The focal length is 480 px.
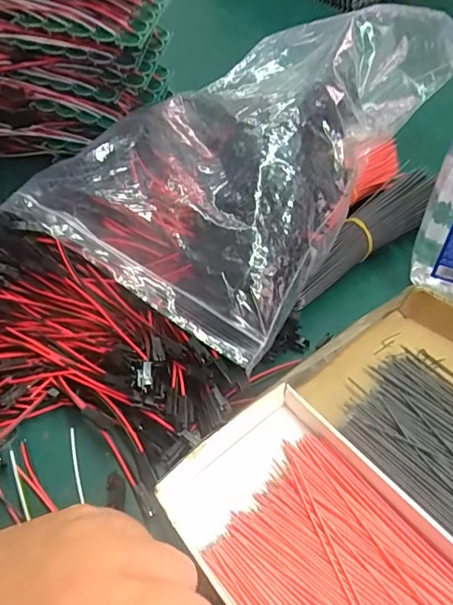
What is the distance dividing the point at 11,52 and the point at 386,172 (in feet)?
1.019

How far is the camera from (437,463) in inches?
9.75

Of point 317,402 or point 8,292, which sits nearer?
point 317,402

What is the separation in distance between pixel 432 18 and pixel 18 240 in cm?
34.7

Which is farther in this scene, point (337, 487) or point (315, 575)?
point (337, 487)

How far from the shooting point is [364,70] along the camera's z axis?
1.164 ft

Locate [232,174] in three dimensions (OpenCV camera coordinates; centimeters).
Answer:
(0.4, -7.8, 29.5)

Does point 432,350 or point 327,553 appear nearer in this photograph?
point 327,553

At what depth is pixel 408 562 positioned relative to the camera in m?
0.226

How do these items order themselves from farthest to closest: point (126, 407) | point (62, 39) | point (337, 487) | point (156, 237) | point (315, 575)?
point (62, 39) → point (156, 237) → point (126, 407) → point (337, 487) → point (315, 575)

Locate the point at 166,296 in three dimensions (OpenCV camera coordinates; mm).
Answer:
(-34, -3, 268)

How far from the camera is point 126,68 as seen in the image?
37.8cm

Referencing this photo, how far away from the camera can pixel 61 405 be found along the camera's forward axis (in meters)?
0.289

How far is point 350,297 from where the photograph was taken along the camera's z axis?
0.343 metres

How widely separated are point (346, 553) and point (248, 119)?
0.835 ft

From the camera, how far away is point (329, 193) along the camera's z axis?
292 mm

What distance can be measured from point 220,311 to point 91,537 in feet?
0.408

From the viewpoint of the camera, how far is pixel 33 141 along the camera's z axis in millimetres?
444

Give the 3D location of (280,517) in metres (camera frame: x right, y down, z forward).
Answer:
(0.027, 0.107, 0.240)

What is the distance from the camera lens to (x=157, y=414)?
265 millimetres

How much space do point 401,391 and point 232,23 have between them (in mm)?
793

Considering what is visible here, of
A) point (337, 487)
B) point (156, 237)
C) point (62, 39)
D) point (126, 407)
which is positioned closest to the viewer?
point (337, 487)

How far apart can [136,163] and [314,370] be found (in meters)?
0.179
